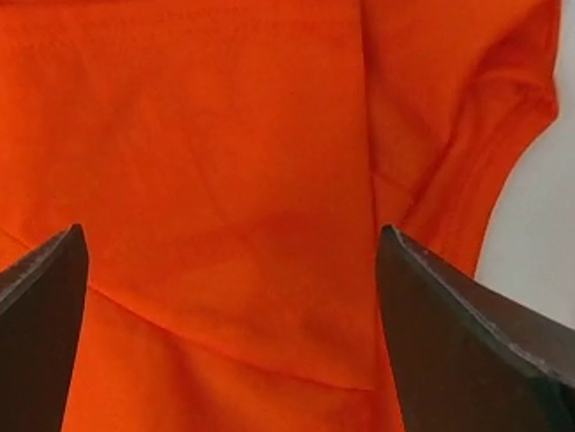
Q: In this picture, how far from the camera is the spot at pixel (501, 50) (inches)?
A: It's roughly 9.1 inches from the lens.
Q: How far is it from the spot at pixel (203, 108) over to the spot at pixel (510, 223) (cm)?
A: Somewhere around 11.5 centimeters.
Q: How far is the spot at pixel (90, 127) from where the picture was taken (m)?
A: Estimated at 0.234 meters.
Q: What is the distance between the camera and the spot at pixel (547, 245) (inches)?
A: It's about 9.8 inches away.
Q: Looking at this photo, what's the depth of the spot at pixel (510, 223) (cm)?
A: Estimated at 25.0 centimeters.
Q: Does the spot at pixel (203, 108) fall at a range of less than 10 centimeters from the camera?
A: no
